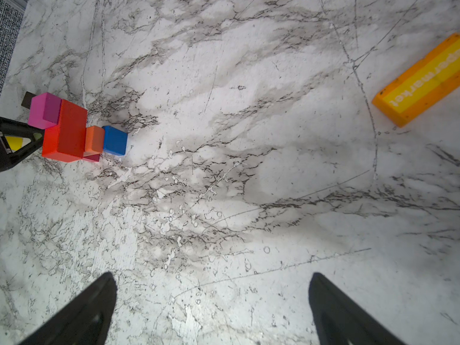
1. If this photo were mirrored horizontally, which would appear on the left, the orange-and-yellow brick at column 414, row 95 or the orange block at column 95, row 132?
the orange-and-yellow brick
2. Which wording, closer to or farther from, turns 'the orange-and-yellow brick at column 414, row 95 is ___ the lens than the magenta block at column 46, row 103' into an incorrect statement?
farther from
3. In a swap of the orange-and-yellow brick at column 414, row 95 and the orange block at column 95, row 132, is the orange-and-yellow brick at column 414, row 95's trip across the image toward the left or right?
left
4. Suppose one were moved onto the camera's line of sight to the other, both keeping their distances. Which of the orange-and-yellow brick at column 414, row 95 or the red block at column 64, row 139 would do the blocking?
the orange-and-yellow brick
